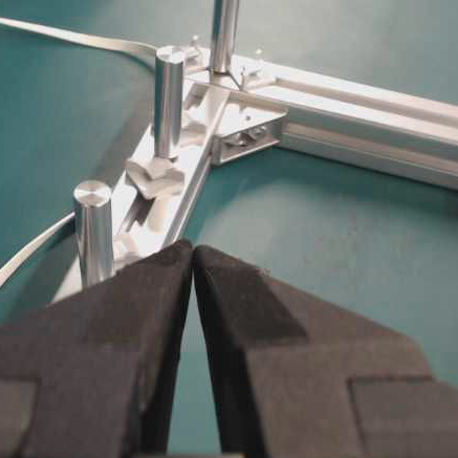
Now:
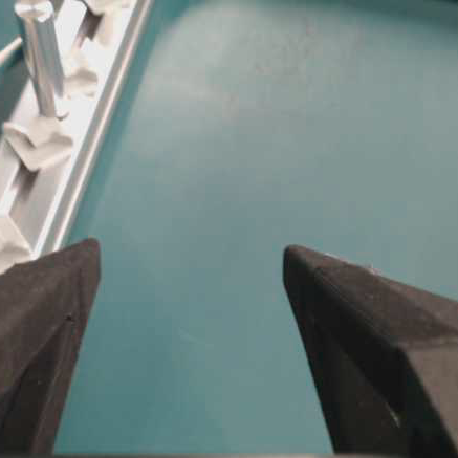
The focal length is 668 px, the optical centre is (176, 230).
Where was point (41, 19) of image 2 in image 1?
[98, 204]
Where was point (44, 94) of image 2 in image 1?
[92, 276]
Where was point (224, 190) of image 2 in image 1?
hidden
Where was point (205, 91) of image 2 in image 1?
hidden
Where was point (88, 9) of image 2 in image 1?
[140, 193]
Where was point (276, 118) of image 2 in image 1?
hidden
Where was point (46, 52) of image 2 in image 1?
[100, 236]
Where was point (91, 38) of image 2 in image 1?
[141, 220]
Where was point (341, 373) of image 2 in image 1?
on the gripper
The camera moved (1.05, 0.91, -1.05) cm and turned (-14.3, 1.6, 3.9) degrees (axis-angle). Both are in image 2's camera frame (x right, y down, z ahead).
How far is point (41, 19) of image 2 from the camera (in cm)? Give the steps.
Same point in image 1: (98, 204)
Lens distortion: small
Corrected for the turn = (98, 204) rotated by (14.3, -1.6, -3.9) degrees = (68, 38)
Parallax in x = 68 − 41 = 27 px
Pixels from centre = 68 − 176 = -108 px
Depth = (focal length × move right − pixels from centre × move ahead) / parallax = (668 × 1.05 − (-108) × (-1.05)) / 27 = (701.4 − 113.4) / 27 = 588 / 27 = 21.8 cm
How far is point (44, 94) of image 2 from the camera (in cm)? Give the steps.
Same point in image 1: (92, 276)
Lens distortion: small
Corrected for the turn = (92, 276) rotated by (14.3, -1.6, -3.9) degrees = (69, 114)
Parallax in x = 69 − 44 = 25 px
Pixels from centre = 69 − 176 = -107 px
Depth = (focal length × move right − pixels from centre × move ahead) / parallax = (668 × 1.05 − (-107) × (-1.05)) / 25 = (701.4 − 112.35) / 25 = 589.05 / 25 = 23.6 cm
